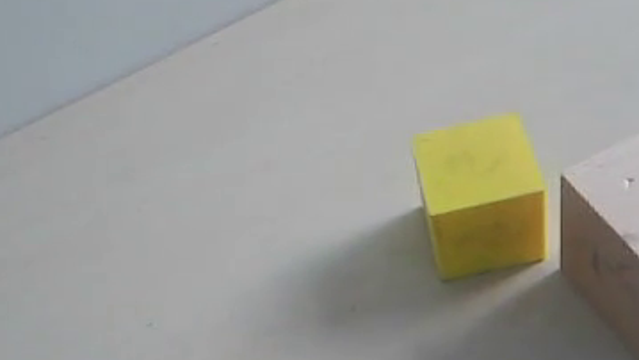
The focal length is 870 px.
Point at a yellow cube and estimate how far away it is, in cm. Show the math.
Location: (479, 171)
Endpoints: (469, 124), (499, 267)
Size in the image = sqrt((499 - 469)^2 + (267 - 124)^2) = 146 px
True size: about 8.1 cm
Distance from the camera = focal length * true size / size in the image = 870 * 8.1 / 146 = 48.3 cm
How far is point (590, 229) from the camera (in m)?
0.42
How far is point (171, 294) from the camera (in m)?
0.53
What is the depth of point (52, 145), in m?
0.64
